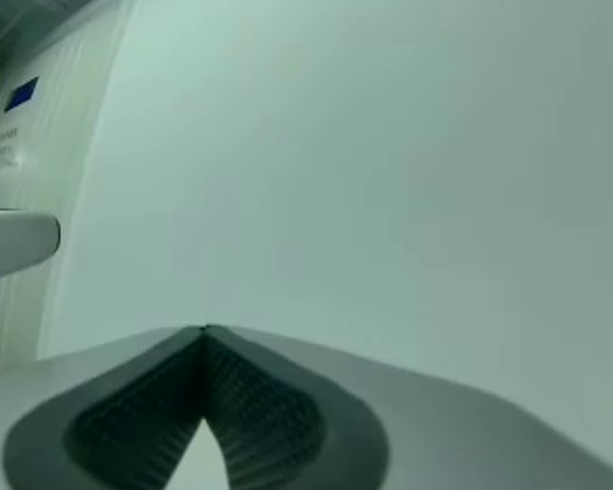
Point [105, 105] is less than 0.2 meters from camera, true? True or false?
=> false
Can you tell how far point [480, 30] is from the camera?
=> 366 millimeters.
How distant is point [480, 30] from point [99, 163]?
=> Looks like 708 millimeters.
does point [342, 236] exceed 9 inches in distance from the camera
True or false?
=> true
